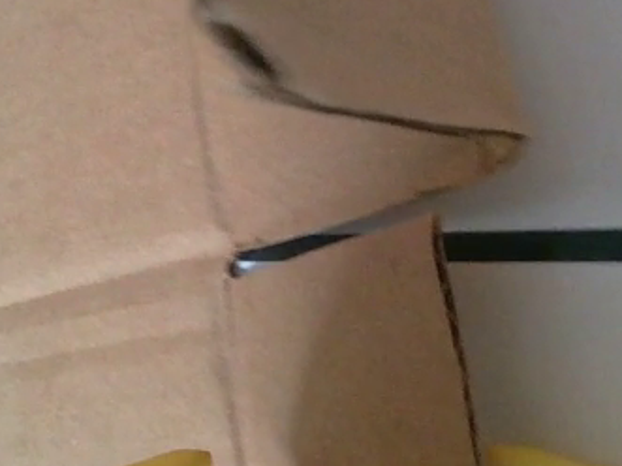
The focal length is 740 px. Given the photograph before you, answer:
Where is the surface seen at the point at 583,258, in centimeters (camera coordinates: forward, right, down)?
(8.9, 3.3, 0.3)

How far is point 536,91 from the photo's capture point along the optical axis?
91mm

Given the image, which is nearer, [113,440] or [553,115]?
[553,115]

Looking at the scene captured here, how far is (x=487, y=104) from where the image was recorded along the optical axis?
0.087 metres

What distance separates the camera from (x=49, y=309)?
0.152 meters

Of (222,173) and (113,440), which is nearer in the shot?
(222,173)

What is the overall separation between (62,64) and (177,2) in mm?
33

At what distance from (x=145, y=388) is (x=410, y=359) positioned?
0.064 meters

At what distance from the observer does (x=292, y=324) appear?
103 mm

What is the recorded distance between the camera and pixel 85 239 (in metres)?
0.144

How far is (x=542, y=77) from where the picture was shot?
0.297 feet

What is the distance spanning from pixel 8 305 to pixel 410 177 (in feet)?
0.340

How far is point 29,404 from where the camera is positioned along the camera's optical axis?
0.517 feet

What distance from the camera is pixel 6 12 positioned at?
0.513 ft

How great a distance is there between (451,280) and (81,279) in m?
0.078

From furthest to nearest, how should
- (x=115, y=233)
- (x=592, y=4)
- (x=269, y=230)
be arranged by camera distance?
(x=115, y=233) → (x=269, y=230) → (x=592, y=4)

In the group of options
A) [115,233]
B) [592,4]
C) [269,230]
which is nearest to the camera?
[592,4]

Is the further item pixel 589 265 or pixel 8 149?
pixel 8 149

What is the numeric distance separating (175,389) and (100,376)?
21mm

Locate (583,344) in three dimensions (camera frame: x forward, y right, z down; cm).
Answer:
(8.9, 3.3, 1.4)

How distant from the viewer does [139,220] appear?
0.135m

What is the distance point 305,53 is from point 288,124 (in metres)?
0.029

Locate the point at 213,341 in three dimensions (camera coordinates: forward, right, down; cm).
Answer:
(12.4, -1.6, 1.8)
